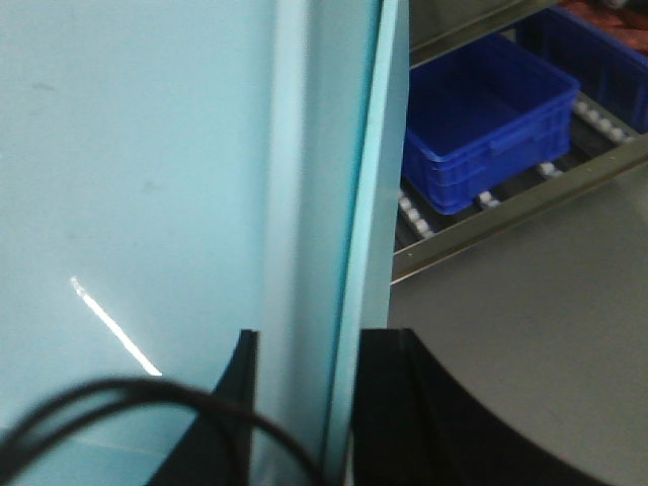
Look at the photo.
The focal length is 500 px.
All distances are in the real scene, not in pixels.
[INFO] d(pixel column 161, row 255, pixel column 150, row 96): 5.4 cm
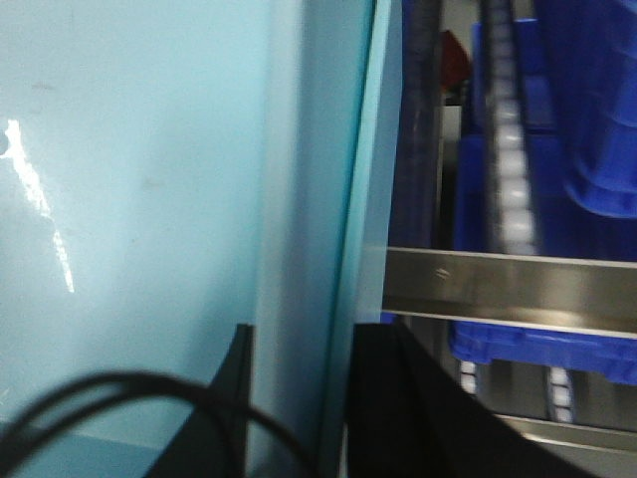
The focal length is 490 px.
[INFO] d(pixel column 78, row 312, pixel column 129, row 258): 2.7 cm
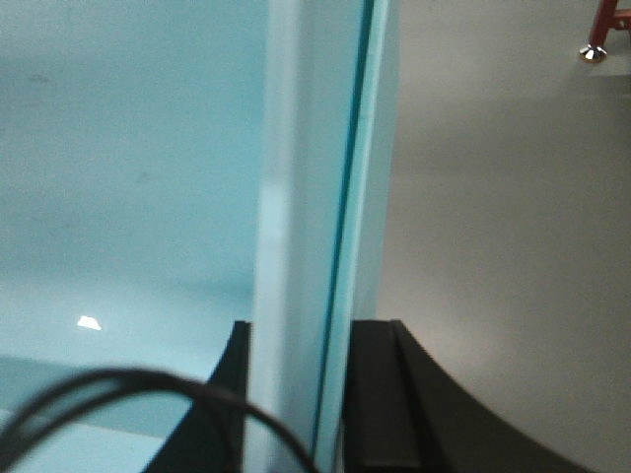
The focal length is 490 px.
[INFO] d(pixel column 144, row 189, pixel column 271, row 202): 11.7 cm
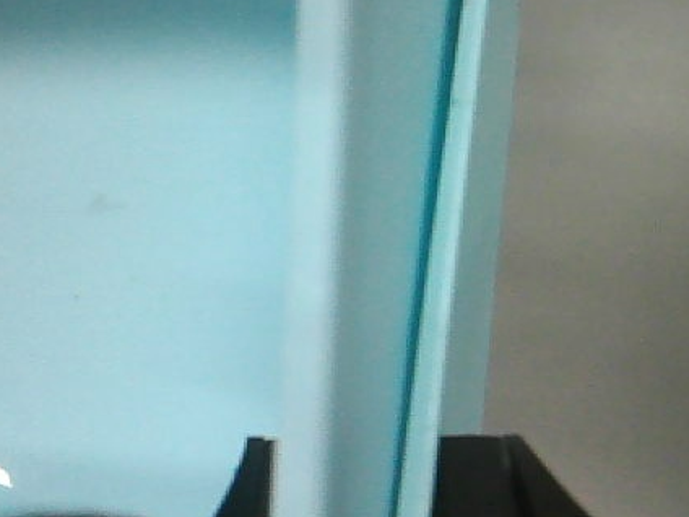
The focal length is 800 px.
[INFO] d(pixel column 278, row 249, pixel column 39, row 28): 8.2 cm
